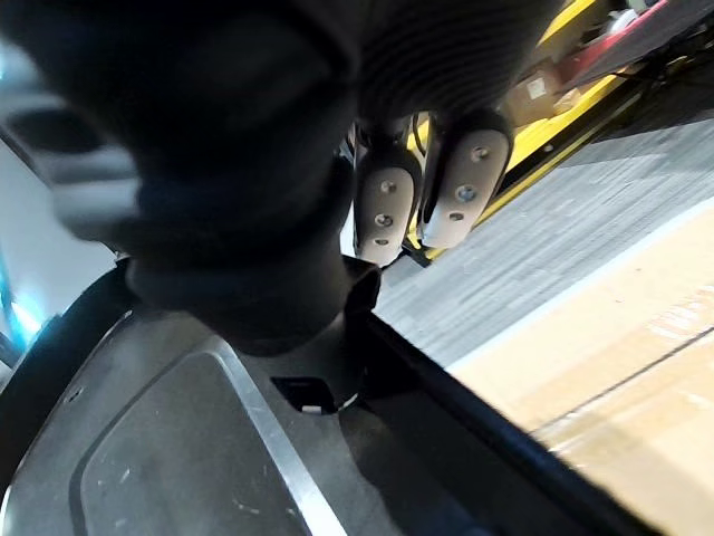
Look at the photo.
<question>Not the pixel distance, the real one: how far is the spot at (370, 419) from the spot at (470, 509) in centimetres? Tell me briefly.</question>
<answer>Straight line: 3.4 centimetres.</answer>
<question>Determine the distance from the spot at (559, 233) to the spot at (634, 495). Give it in centimetres. Answer in a sentence.</question>
<answer>I'd say 133.5 centimetres.</answer>
<question>What's the camera's distance to the spot at (370, 419) in centimetres? Tell me briefly.</question>
<answer>Maybe 10.1 centimetres.</answer>
<question>How much distance separates the camera from the spot at (322, 283) in centimetres? Tell me briefly.</question>
<answer>About 7.9 centimetres.</answer>
<question>Would you say the spot at (559, 233) is behind the spot at (315, 351), depth-wise, from the camera's view?</question>
<answer>Yes</answer>
<question>Checking: how far is the spot at (470, 509) from my camera right now in centimetres? Tell me briefly.</question>
<answer>About 7.7 centimetres.</answer>
